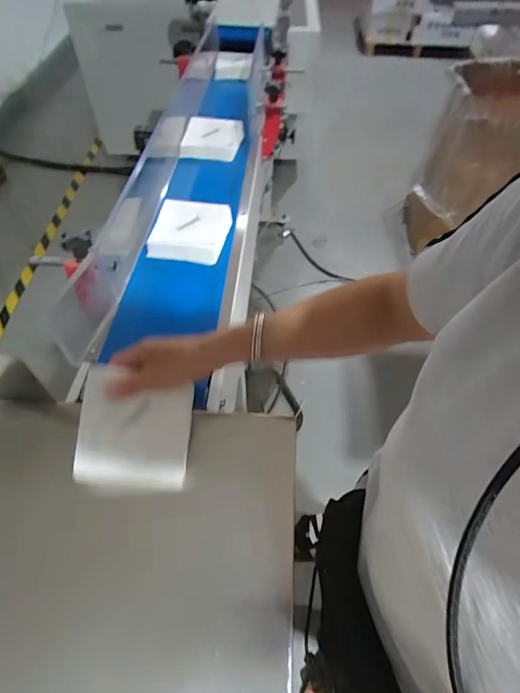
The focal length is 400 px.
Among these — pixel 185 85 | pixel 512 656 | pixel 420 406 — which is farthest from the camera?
pixel 185 85

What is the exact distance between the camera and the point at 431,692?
0.309 meters

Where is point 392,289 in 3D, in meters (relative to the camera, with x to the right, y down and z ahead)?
(0.138, -0.059, 0.423)

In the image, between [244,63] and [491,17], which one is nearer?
[244,63]

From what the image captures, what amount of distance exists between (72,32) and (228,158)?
1683mm

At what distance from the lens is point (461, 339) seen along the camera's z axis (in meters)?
0.229

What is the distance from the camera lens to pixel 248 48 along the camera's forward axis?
1171mm

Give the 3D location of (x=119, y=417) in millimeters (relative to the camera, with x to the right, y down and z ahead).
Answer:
(-159, 81, 458)

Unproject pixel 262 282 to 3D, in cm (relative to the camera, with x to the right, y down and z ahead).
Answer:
(1.3, -28.8, 182.7)

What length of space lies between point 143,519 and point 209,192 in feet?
2.313

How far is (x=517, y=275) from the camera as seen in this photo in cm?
19.9

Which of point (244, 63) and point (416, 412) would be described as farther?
point (244, 63)

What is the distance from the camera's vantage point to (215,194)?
3.093ft

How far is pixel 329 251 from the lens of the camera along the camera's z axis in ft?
6.773

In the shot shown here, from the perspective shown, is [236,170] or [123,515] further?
[236,170]

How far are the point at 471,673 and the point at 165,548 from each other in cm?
50.2

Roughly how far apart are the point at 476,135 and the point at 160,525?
1.591m

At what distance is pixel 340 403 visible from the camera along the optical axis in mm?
1499

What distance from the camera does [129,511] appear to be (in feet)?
2.014

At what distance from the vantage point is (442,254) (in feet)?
0.996

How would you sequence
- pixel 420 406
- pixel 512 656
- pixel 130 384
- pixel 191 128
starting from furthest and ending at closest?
pixel 191 128 → pixel 130 384 → pixel 420 406 → pixel 512 656

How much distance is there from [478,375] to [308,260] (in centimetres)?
180.7

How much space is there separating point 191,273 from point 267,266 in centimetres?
121.3
